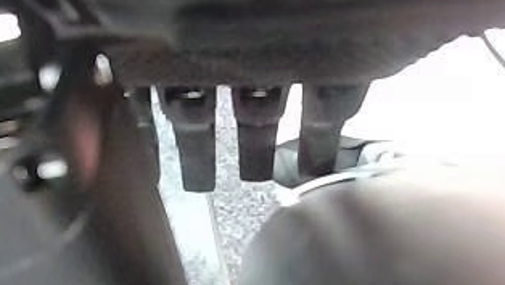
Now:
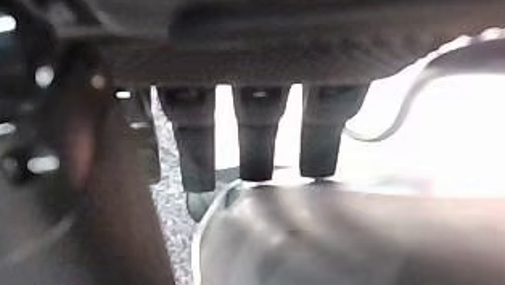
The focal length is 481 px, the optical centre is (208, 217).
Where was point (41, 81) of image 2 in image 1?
on the gripper
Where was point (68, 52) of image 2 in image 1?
on the gripper
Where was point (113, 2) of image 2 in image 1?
on the gripper
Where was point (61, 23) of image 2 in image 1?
on the gripper
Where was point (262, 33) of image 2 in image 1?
on the gripper
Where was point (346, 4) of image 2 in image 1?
on the gripper
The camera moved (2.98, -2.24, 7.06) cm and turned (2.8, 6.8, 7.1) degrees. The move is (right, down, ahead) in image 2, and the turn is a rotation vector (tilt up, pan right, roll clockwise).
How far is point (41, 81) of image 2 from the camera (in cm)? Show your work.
Same point in image 1: it moves with the camera, so can't triangulate
Estimated depth ≈ 5.3 cm
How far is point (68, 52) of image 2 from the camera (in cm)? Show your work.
Same point in image 1: it moves with the camera, so can't triangulate
Estimated depth ≈ 5.7 cm
